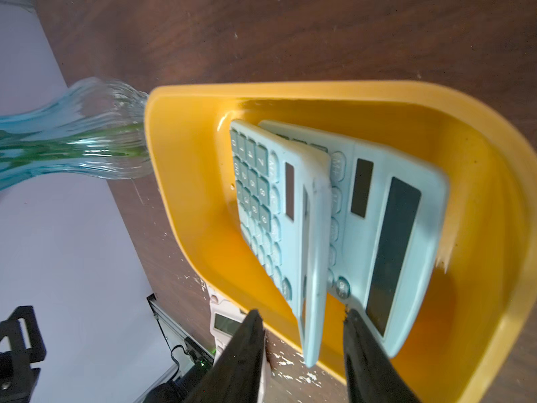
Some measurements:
What lateral offset do the fingertips have to make up to be aligned with the calculator at column 282, row 185, in mm? Just the number. Count right as positive.
-11
Would the calculator at column 282, row 185 remain out ahead of the end effector after it moves 40 mm forward?
yes
Do the fingers need to come up or go down in the wrist cam's view to aim at the calculator at column 282, row 185?
up
